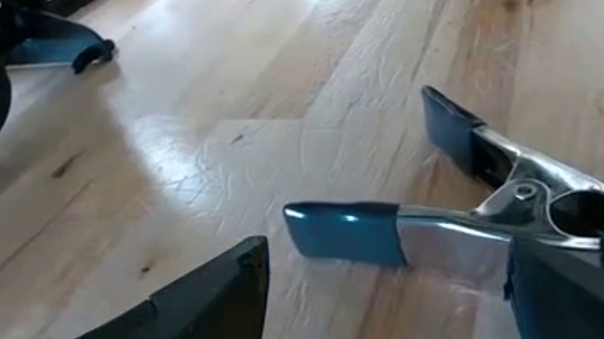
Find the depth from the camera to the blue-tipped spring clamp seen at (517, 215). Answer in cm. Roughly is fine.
Maybe 12 centimetres.

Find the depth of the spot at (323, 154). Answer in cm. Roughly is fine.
Maybe 20 centimetres.

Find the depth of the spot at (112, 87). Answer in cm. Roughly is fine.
Maybe 32 centimetres.

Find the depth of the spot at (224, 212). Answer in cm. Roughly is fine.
Maybe 19 centimetres.

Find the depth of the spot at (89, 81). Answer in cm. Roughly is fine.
Maybe 34 centimetres.

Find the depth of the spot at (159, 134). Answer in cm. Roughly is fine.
Maybe 25 centimetres.

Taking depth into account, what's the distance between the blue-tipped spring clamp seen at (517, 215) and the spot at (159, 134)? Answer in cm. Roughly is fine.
Estimated: 18 centimetres.

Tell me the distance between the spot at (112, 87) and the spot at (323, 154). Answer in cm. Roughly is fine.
Best guess: 17 centimetres.

